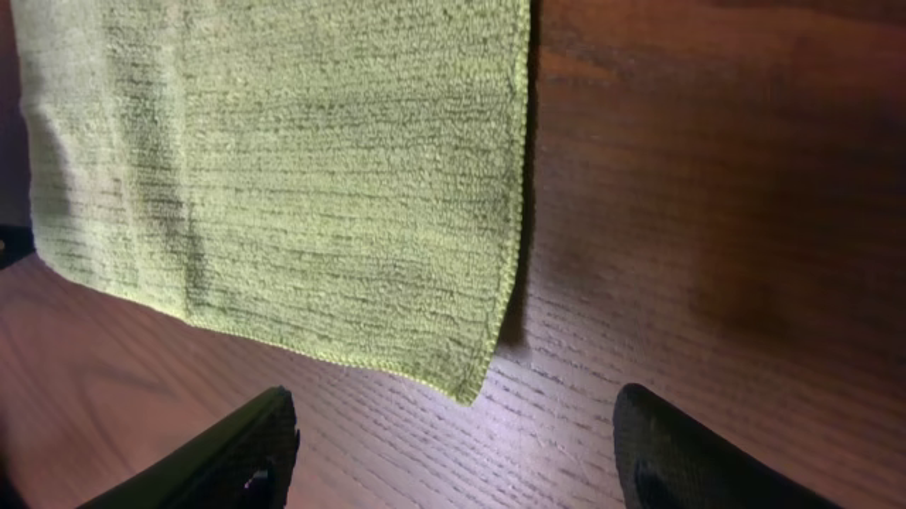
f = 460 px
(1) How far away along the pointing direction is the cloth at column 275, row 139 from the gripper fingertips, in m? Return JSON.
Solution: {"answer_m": 0.102}
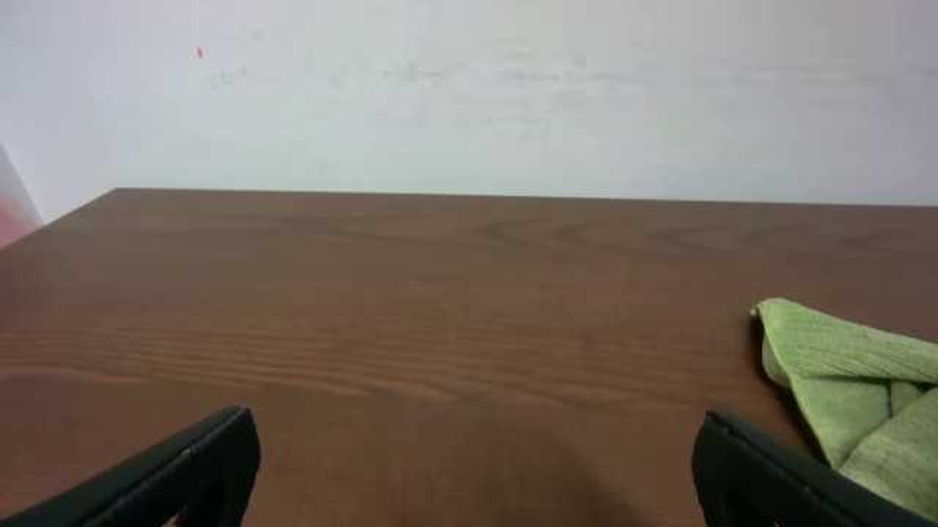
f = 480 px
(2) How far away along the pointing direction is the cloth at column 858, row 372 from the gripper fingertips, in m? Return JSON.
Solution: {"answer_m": 0.198}
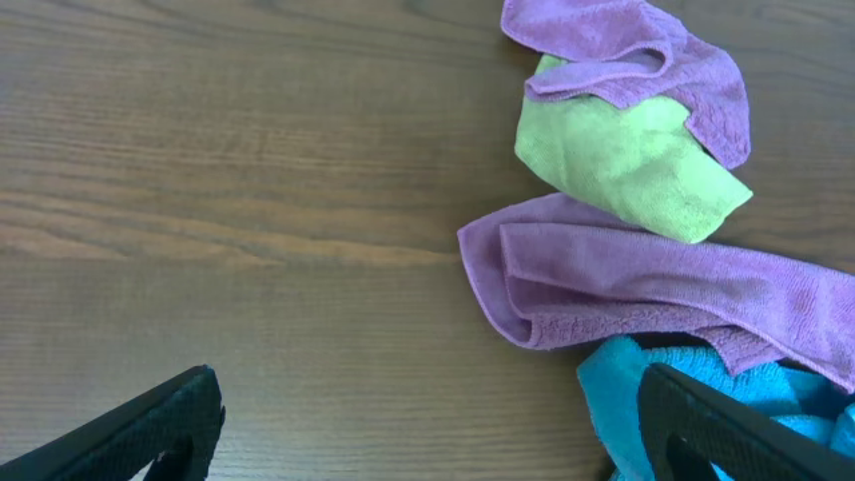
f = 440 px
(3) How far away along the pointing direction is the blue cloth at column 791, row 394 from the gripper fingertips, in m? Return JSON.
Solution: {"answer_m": 0.151}
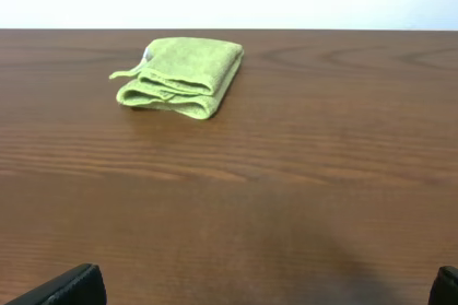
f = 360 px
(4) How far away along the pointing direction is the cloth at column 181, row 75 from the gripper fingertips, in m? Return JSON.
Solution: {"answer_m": 0.323}
